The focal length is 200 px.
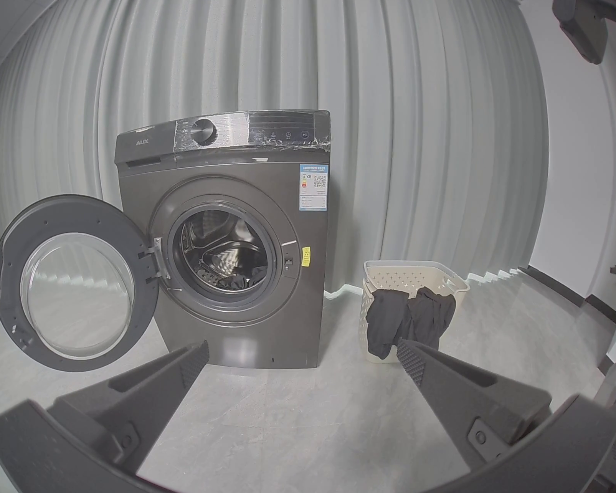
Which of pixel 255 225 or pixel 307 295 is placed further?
pixel 307 295

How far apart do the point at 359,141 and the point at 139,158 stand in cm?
100.0

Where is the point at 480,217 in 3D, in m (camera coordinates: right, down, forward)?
(1.217, -0.201, 1.133)

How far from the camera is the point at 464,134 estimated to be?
3.081 feet

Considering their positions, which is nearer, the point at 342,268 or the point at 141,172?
the point at 141,172

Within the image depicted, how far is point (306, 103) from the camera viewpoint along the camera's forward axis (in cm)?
82.6

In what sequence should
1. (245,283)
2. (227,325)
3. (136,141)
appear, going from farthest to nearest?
1. (245,283)
2. (227,325)
3. (136,141)

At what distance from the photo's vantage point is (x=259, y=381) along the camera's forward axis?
2.099 feet

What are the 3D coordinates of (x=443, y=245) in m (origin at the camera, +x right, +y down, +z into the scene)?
(0.916, -0.002, 1.198)

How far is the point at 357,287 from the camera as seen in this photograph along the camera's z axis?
1248 mm

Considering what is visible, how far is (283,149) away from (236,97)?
28.75 inches

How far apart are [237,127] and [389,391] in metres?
0.947

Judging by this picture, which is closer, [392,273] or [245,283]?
[245,283]

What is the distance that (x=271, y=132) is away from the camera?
0.408m

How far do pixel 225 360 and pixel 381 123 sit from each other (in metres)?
1.301

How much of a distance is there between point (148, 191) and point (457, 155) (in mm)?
1535

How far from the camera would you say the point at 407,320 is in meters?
0.580

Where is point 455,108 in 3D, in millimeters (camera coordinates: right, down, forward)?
(927, -849, 907)

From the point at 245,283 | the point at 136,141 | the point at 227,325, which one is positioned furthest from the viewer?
the point at 245,283

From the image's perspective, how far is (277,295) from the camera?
56.9cm

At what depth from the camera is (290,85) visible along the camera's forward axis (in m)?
0.804

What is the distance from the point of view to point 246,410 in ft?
1.722

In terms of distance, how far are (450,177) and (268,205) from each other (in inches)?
47.52
